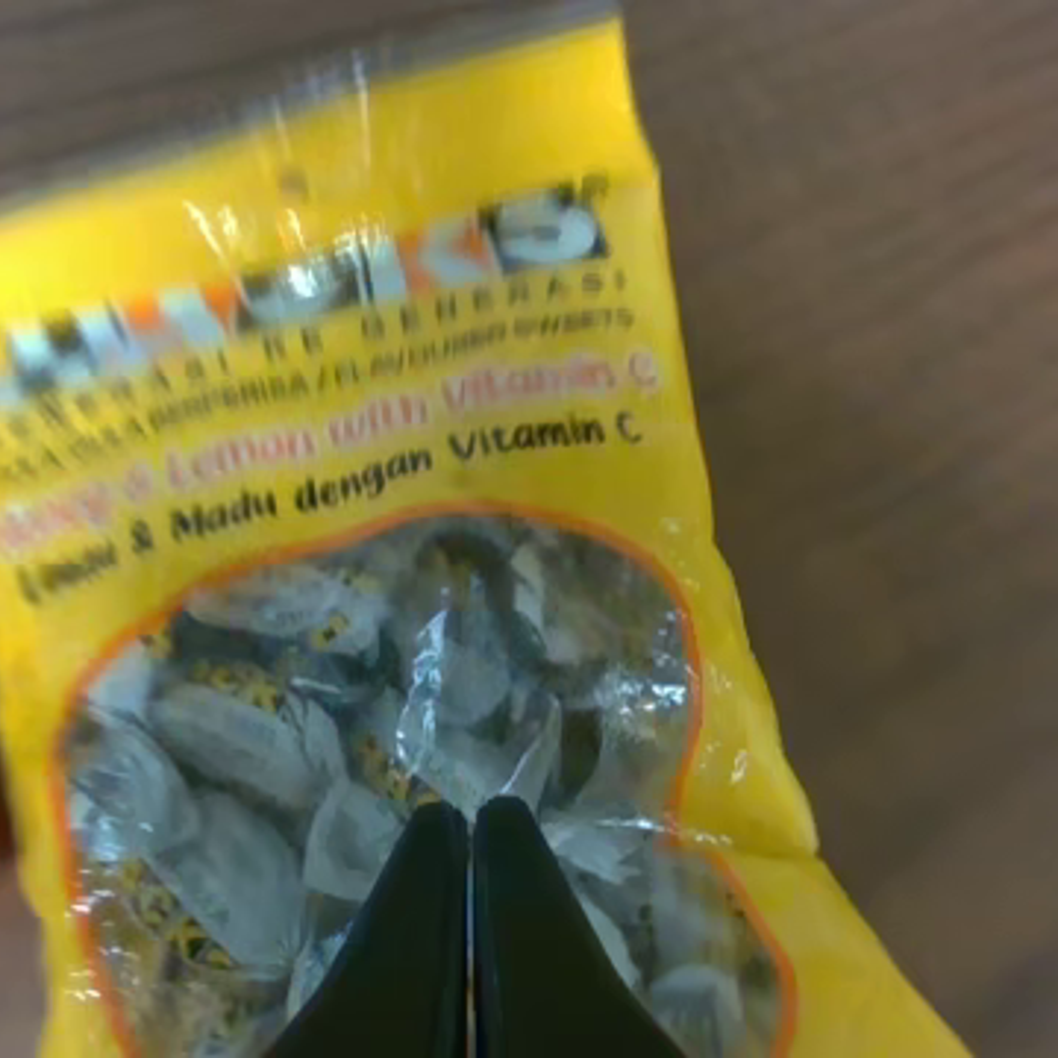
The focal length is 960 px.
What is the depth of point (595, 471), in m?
0.14
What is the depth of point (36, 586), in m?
0.13
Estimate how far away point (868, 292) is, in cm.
16.2
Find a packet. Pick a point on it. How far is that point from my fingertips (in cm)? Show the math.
Where the fingertips would meet: pixel (453, 874), depth ≈ 9.5 cm
Packet: pixel (304, 362), depth ≈ 13.6 cm
Forward = object depth − fingertip depth = 13.6 − 9.5 = 4.1 cm
Right of the fingertips ≈ -2.1 cm
Down from the fingertips ≈ -5.8 cm
Total distance = √(forward² + right² + down²) = √(4.1² + (-2.1)² + (-5.8)²) = 7.4 cm
